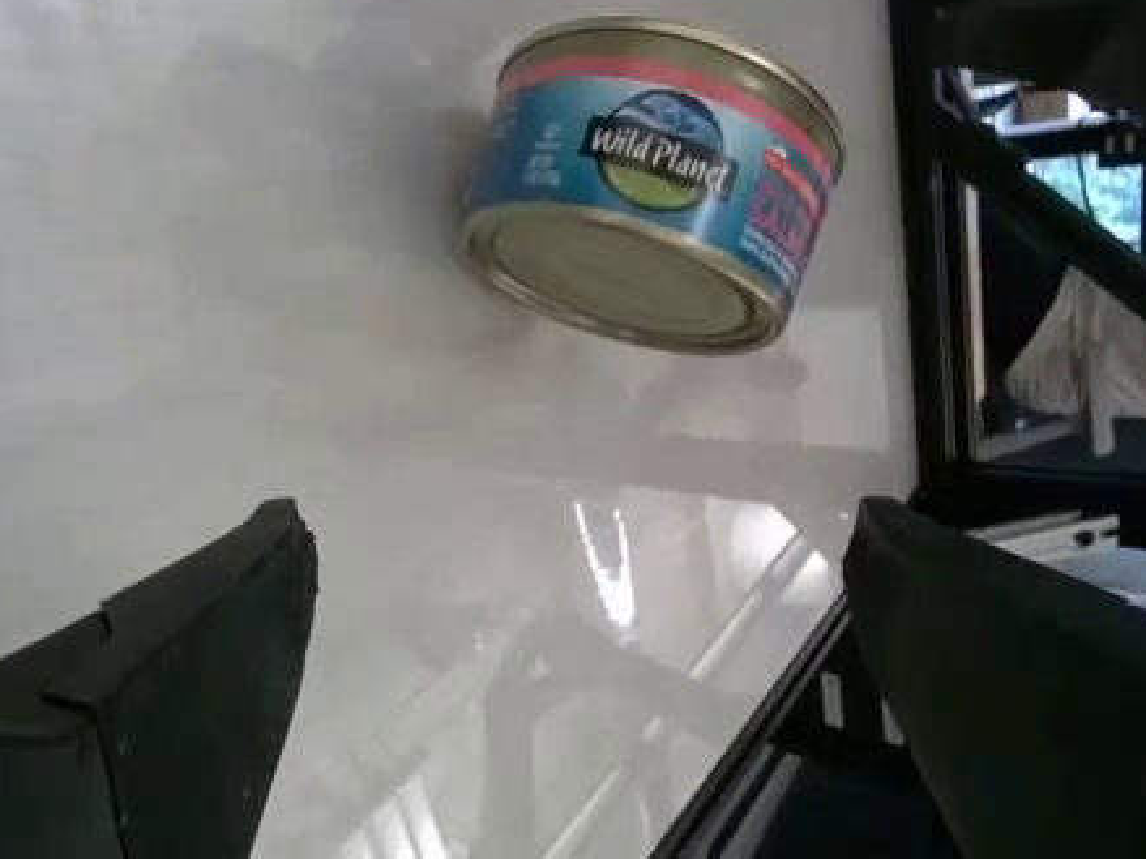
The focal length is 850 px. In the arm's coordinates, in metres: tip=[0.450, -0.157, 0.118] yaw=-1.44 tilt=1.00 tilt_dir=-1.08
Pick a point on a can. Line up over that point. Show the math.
Can: pixel (659, 165)
Going straight down, the gripper lands at: (151, 483)
Gap right in the image ≈ 0.069 m
Gap up in the image ≈ 0.064 m
Image right, in the arm's axes = (cos(yaw), sin(yaw)) = (cos(-1.44), sin(-1.44)) = (0.130, -0.991)
Image up, in the arm's axes = (-sin(yaw), cos(yaw)) = (0.991, 0.130)
Move = gap right * image right + gap up * image up = 0.069 * (0.130, -0.991) + 0.064 * (0.991, 0.130) = (0.072, -0.060) m
New position = tip + move = (0.450, -0.157) + (0.072, -0.060) = (0.522, -0.217) m
Distance to move = sqrt(0.072^2 + (-0.060)^2) = 0.094 m
Lined up before the move (within 0.02 m)? 0.094 >= 0.02, so no
